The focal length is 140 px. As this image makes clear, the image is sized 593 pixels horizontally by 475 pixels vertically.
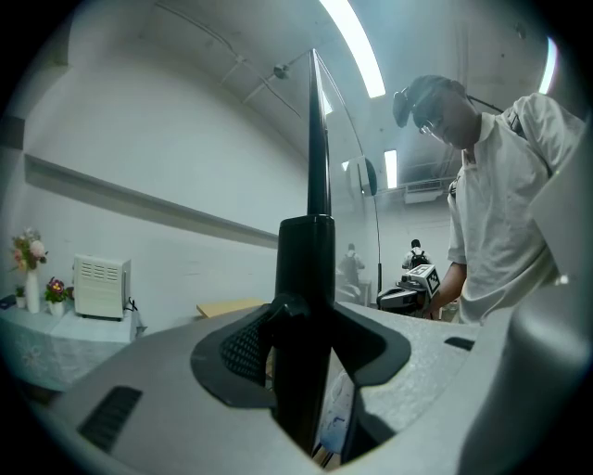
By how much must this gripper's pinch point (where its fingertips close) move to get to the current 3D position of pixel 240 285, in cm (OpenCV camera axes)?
(-64.2, 48.2, 130.4)

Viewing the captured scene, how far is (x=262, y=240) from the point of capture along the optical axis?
5.639 ft

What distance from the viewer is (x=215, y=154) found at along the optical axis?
116.4cm

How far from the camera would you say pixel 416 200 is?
3255 millimetres

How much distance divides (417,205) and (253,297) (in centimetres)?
479.9

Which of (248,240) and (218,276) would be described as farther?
(248,240)

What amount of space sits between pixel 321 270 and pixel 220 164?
1572 mm

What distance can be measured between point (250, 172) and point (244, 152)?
0.25 meters

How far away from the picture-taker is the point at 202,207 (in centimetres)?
108.7

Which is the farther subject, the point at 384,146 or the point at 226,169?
the point at 384,146

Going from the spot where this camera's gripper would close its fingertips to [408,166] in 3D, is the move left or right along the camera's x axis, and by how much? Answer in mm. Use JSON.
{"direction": "right", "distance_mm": 2663}

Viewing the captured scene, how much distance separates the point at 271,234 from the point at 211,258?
2.588 feet

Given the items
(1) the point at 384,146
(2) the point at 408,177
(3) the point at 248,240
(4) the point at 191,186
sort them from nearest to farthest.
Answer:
(4) the point at 191,186, (3) the point at 248,240, (1) the point at 384,146, (2) the point at 408,177

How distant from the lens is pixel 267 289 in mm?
1718

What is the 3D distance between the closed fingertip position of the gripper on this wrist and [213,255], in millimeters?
1374

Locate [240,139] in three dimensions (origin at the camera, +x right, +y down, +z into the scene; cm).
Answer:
(-69.1, -114.4, 139.9)

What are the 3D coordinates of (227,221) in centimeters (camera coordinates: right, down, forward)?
(-70.6, -14.7, 129.7)

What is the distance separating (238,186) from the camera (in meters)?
1.40

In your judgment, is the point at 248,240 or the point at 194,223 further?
the point at 248,240

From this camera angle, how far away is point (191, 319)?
96.1cm

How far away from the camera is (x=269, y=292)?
5.703ft

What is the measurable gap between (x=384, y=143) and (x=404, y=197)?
209.5cm

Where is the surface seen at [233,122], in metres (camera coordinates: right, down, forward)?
(-0.770, -1.346, 1.309)

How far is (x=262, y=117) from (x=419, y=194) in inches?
156.27

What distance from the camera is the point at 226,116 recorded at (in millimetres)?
1223

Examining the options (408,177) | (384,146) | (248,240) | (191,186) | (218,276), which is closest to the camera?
(191,186)

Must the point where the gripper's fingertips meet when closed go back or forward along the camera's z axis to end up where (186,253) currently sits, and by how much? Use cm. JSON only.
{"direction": "forward", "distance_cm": 89.6}
